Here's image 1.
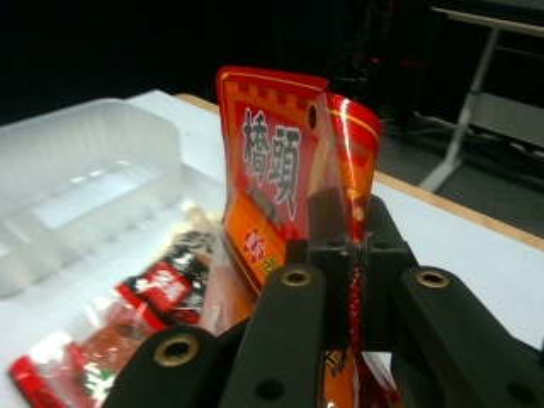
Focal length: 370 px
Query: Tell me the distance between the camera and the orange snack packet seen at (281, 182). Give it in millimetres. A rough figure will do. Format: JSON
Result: {"estimate_mm": 146}
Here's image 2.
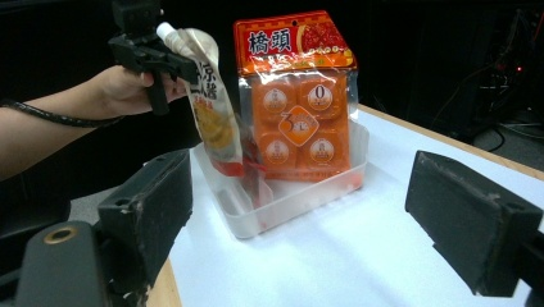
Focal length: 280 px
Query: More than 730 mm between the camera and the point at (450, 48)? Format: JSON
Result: {"estimate": true}
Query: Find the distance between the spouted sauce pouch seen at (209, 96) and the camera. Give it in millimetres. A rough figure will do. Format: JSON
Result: {"estimate_mm": 288}
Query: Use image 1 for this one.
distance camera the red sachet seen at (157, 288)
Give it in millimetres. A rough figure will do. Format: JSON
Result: {"estimate_mm": 328}
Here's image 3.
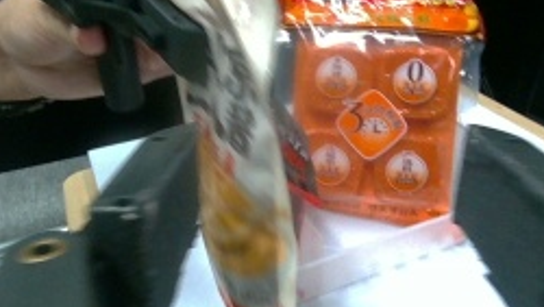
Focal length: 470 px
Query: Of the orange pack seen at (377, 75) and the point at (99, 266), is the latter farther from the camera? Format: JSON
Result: {"estimate": false}
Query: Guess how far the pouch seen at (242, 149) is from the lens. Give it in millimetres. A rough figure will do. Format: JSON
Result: {"estimate_mm": 163}
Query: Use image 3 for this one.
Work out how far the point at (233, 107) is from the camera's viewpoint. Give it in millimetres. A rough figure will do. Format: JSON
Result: {"estimate_mm": 161}
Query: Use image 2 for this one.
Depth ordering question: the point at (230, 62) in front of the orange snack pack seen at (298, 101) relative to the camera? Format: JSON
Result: {"estimate": false}
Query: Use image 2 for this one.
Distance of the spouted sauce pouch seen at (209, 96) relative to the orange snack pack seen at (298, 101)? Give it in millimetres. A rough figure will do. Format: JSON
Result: {"estimate_mm": 171}
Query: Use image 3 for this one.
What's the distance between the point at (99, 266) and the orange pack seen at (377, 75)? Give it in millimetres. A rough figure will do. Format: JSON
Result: {"estimate_mm": 369}
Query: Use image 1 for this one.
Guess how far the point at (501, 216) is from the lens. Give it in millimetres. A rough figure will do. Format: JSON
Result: {"estimate_mm": 1458}
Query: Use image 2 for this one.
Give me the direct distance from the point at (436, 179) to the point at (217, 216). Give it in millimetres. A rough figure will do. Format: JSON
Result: {"estimate_mm": 375}
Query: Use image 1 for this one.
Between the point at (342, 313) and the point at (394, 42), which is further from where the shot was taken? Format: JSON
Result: {"estimate": "point at (394, 42)"}
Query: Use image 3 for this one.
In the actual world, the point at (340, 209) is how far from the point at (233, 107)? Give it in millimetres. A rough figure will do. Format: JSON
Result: {"estimate_mm": 308}
